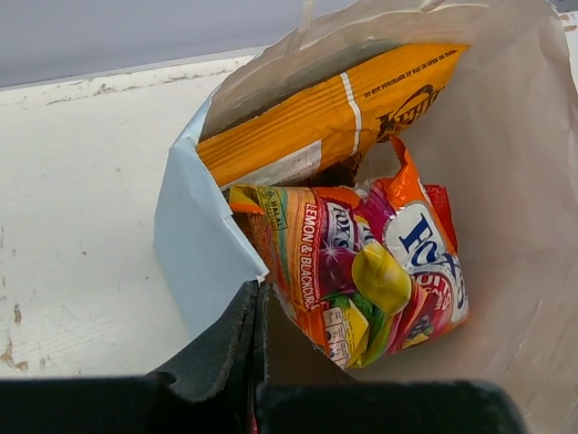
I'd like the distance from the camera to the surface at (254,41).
46.9 cm

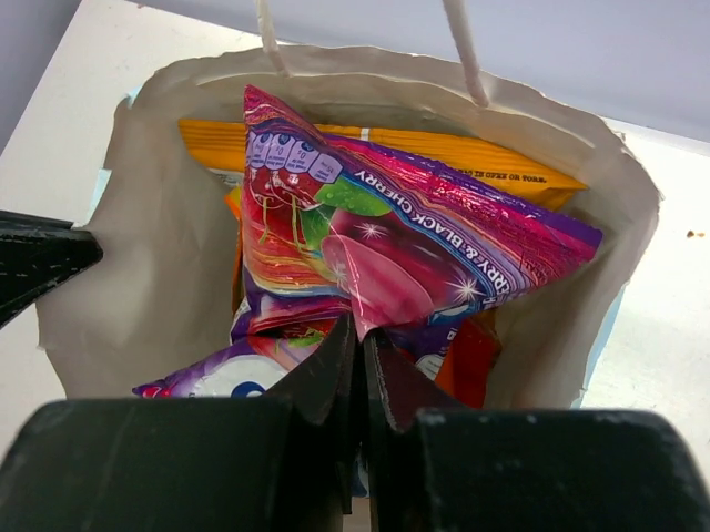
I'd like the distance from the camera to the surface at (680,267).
35.4 cm

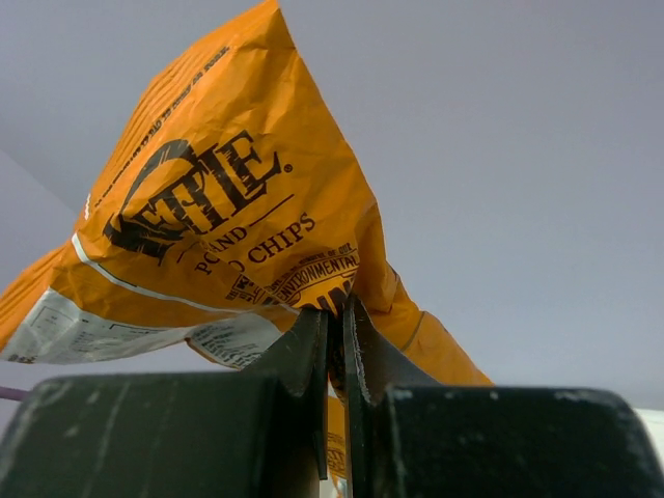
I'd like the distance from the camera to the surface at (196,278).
12.5 cm

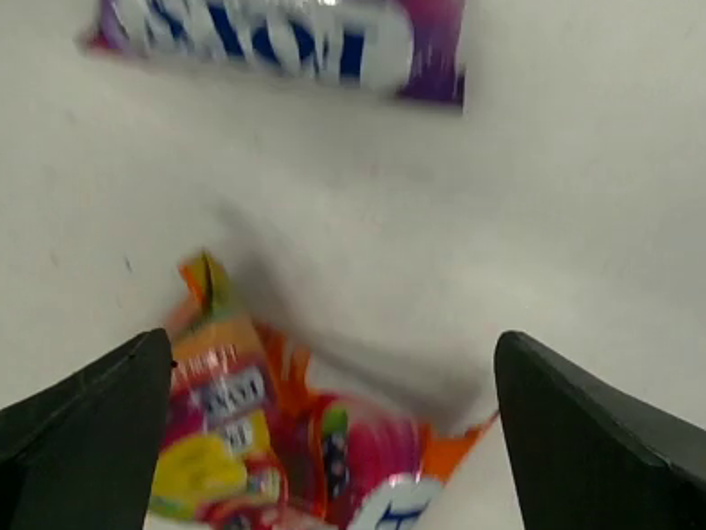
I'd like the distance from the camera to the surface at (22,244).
28.4 cm

